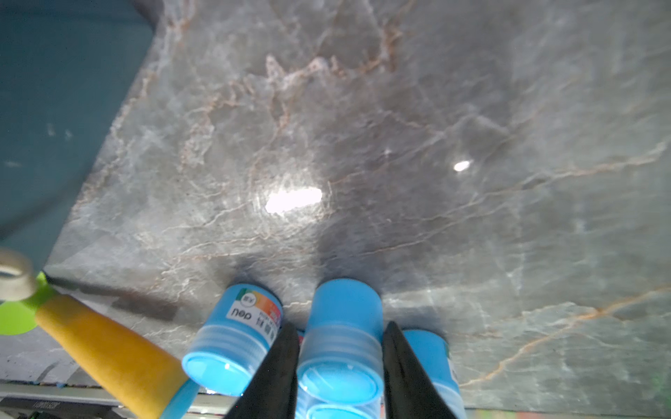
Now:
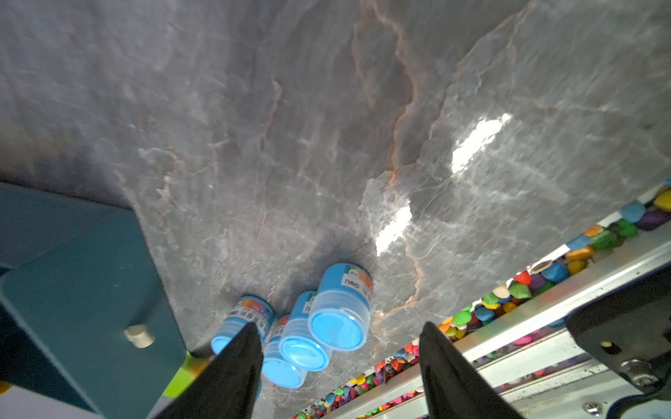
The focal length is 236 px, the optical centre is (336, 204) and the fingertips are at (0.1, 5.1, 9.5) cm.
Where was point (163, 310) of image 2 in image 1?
[54, 218]
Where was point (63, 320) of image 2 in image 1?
out of view
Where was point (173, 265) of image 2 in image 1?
[152, 175]
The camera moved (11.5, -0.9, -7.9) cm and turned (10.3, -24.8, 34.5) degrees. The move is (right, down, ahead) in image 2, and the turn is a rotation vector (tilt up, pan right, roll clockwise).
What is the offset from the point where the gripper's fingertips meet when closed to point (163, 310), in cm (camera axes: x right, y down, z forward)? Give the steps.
Same point in image 1: (54, 218)
Lens distortion: small
Corrected for the turn = (54, 218) rotated by (-10.3, 24.8, -34.5) degrees = (261, 348)
Disparity in x = 261 − 163 = 98 px
Pixels from centre = 261 − 336 = -75 px
Depth = (focal length × move right − pixels from centre × move ahead) / disparity = (236 × 11.5 − (-75) × (-7.9)) / 98 = (2714 − 592.5) / 98 = 2121.5 / 98 = 21.6 cm
Right of the camera ≈ -15.9 cm
Down from the camera ≈ 9.1 cm
From the fingertips = (right, down, depth) − fingertips = (-15.9, 9.1, 21.6) − (0.1, 5.1, 9.5) = (-16.0, 4.0, 12.1) cm
Between the fingers? no
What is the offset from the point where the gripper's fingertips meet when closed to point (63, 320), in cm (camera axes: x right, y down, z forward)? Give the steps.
Same point in image 1: out of view, so can't triangulate
Depth by eye ≈ 13.7 cm
Right of the camera ≈ -15.9 cm
Down from the camera ≈ 6.3 cm
From the fingertips = (right, down, depth) − fingertips = (-15.9, 6.3, 13.7) − (0.1, 5.1, 9.5) = (-16.0, 1.2, 4.2) cm
Between the fingers? no
